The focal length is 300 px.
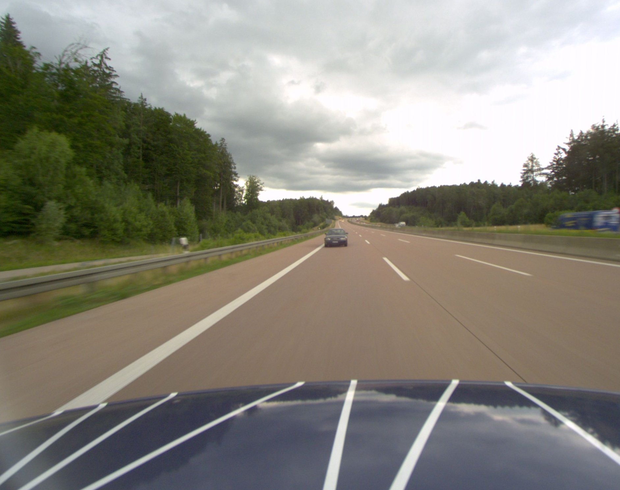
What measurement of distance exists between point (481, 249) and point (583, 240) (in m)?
5.86

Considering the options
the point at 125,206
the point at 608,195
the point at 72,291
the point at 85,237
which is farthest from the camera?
the point at 608,195

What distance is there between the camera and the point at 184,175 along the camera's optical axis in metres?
78.6

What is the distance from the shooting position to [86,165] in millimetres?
44115

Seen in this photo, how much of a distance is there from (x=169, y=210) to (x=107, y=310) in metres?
60.3

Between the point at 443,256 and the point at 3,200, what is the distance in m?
37.4

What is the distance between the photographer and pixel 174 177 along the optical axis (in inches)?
3112

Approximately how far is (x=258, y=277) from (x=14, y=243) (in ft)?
113

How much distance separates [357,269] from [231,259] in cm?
673

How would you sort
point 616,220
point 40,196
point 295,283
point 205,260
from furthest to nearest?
point 40,196, point 616,220, point 205,260, point 295,283

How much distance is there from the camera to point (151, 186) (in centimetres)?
7445

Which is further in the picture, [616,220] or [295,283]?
[616,220]

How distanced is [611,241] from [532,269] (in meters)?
3.98

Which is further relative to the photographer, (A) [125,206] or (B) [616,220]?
(A) [125,206]

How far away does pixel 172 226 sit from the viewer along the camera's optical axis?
57.4 metres

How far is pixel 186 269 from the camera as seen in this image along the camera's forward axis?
37.6 feet

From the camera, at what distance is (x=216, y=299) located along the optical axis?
7731 millimetres

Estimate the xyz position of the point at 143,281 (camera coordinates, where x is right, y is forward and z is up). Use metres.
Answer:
(-4.59, 9.46, -1.01)

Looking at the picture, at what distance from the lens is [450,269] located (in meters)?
10.2

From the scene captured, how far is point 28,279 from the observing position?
994 inches

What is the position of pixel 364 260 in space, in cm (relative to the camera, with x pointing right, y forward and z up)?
(274, 1427, -72)

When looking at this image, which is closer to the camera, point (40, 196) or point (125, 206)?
point (40, 196)

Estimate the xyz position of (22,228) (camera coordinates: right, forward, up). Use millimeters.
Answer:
(-28277, 35073, 1792)
